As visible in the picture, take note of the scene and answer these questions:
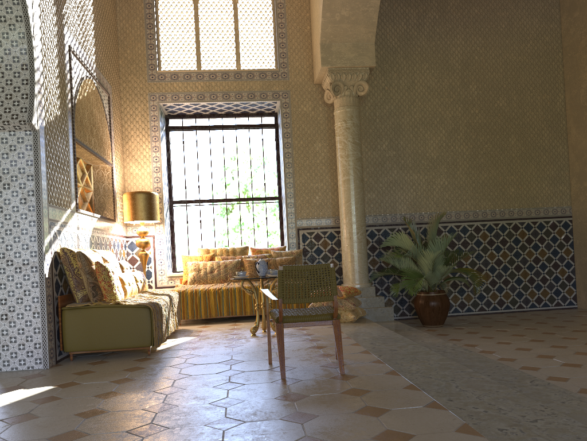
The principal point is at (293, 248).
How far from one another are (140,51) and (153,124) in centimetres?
170

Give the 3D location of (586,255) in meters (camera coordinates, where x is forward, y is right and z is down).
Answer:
(12.22, 7.05, 0.15)

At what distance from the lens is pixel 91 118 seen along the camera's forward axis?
9.16 meters

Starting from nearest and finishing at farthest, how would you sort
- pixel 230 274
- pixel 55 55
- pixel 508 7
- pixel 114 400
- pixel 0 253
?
pixel 114 400
pixel 0 253
pixel 55 55
pixel 230 274
pixel 508 7

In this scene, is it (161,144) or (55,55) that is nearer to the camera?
(55,55)

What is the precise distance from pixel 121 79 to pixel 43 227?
20.4 feet

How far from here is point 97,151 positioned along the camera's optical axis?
9.47 meters

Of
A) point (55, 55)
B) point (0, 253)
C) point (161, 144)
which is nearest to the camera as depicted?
point (0, 253)

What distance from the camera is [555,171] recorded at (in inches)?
498

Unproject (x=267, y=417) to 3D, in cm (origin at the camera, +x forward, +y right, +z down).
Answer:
(416, -21, 138)

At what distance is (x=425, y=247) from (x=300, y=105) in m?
4.41

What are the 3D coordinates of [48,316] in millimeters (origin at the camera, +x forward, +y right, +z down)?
(6724, -3246, 896)

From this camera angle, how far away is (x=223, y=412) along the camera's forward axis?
4.36m

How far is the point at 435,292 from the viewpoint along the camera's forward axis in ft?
35.1

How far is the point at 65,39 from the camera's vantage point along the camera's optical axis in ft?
26.1

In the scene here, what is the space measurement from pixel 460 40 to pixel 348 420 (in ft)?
37.0

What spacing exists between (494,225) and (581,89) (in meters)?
3.76

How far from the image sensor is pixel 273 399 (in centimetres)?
466

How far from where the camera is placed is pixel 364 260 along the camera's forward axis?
1122 centimetres

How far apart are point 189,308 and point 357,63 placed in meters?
6.36

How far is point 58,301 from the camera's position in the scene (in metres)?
6.98

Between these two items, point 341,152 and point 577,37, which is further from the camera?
point 577,37
